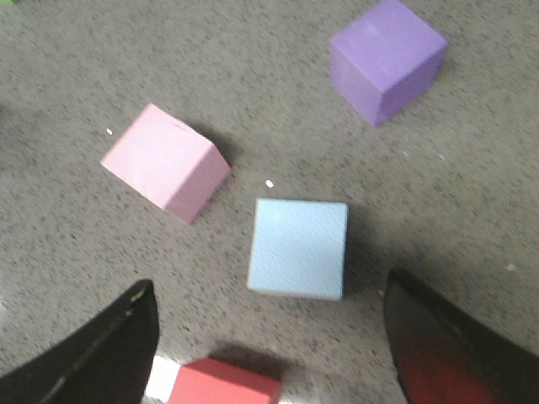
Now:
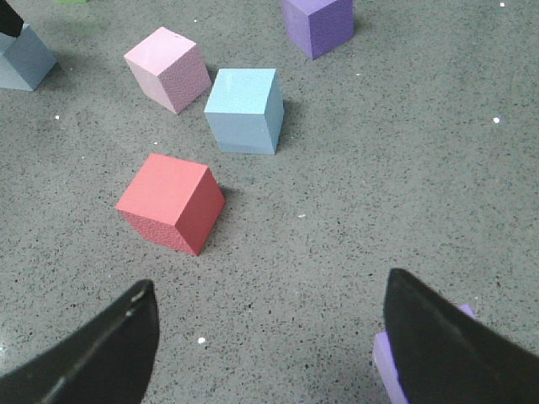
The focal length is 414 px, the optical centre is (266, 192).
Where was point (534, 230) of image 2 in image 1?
out of view
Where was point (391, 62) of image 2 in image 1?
[490, 136]
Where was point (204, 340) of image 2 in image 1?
out of view
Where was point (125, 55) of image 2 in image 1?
[103, 163]
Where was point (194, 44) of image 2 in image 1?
[208, 143]
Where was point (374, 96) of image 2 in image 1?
[471, 198]
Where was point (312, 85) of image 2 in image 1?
[378, 175]
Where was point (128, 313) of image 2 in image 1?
on the gripper
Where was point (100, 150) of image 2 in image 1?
[88, 286]
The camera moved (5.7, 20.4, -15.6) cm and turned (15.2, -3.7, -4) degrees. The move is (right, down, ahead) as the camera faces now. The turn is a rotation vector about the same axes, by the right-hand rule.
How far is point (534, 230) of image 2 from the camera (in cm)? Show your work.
In image 1: out of view, so can't triangulate
Estimated depth ≈ 34.2 cm
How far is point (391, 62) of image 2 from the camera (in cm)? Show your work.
In image 1: (490, 136)
Lens distortion: small
Without the rotation = (490, 136) rotated by (-15.2, 3.7, 4) degrees = (527, 264)
Parallax in y = 264 - 62 = 202 px
Pixels from centre = 264 - 192 = 72 px
Depth = (focal length × move down - pixels from centre × move ahead) / parallax = (414 × 20.4 - 72 × (-15.6)) / 202 = (8445.6 - (-1123.2)) / 202 = 9568.8 / 202 = 47.4 cm
